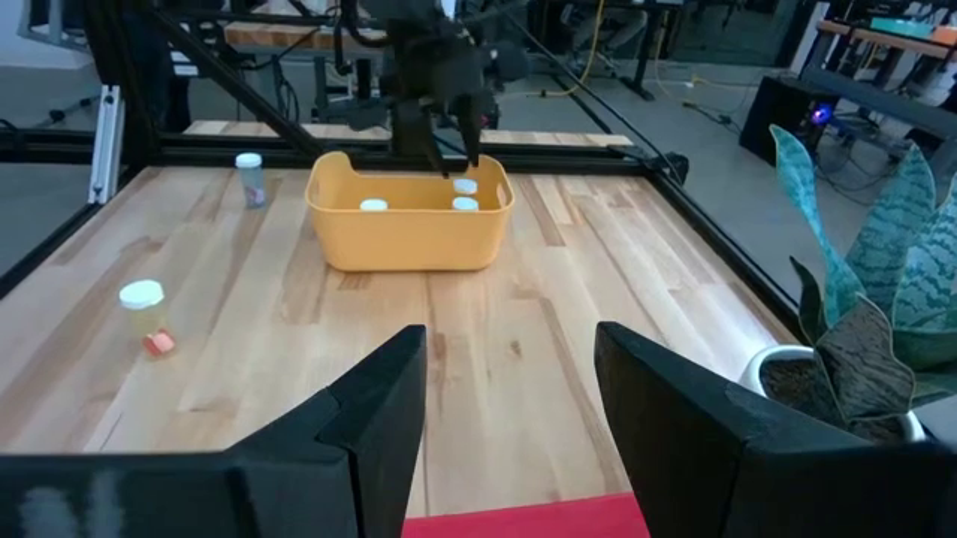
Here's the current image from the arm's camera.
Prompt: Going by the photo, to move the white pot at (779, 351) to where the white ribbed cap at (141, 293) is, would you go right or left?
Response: left

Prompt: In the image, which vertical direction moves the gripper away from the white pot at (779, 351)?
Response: up

